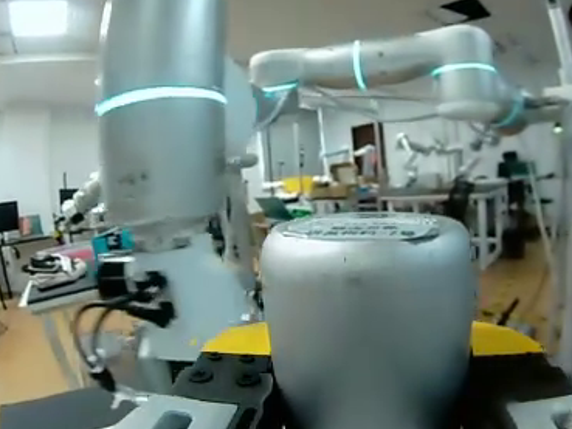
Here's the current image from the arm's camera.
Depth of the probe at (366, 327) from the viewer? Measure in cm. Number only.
6

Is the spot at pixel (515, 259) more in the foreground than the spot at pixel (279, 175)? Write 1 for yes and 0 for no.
1

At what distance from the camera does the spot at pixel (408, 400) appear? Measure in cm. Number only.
6

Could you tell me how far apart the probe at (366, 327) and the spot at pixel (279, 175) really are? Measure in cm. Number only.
512

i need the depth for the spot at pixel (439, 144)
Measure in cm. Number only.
351

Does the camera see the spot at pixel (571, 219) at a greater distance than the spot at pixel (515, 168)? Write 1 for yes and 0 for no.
0

